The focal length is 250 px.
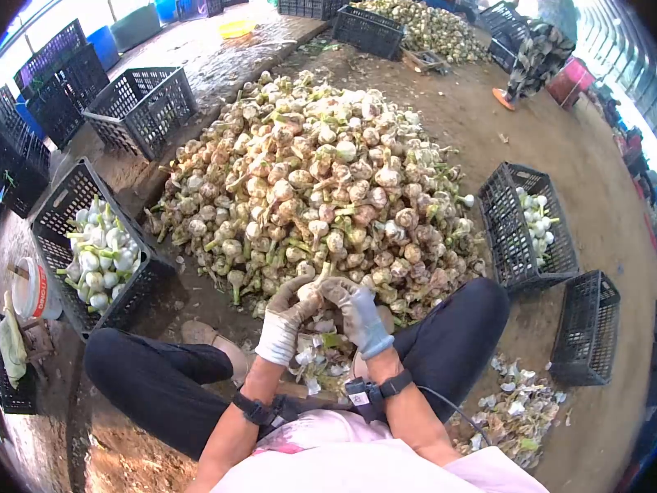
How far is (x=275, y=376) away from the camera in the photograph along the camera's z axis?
32.8 centimetres

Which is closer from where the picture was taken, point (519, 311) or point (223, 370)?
point (223, 370)

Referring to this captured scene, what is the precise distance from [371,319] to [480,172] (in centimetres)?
99.1

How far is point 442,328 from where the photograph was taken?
363 mm

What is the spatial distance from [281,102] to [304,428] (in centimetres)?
84.3

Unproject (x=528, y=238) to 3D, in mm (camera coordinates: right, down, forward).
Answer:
(608, -25, 591)

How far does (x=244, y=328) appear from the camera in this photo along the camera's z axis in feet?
2.143

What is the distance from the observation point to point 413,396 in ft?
1.015

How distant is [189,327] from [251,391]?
381 mm

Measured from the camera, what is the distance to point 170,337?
546 millimetres

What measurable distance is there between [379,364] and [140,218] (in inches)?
31.49

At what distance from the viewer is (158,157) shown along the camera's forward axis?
2.285 feet

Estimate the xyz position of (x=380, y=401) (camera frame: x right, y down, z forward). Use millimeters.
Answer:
(77, 228, 315)

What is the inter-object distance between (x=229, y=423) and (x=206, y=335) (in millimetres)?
337

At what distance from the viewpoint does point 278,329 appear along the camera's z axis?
0.345 metres

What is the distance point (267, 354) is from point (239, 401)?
8.7 cm

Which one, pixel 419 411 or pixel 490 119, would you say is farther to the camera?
pixel 490 119

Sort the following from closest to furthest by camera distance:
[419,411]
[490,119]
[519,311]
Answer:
[419,411] < [519,311] < [490,119]

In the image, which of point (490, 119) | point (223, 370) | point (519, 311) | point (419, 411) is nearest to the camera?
point (419, 411)

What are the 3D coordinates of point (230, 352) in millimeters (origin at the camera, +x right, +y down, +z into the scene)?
(-247, 267, 567)

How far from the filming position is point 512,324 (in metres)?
0.662

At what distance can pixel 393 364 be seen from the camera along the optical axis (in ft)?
1.111
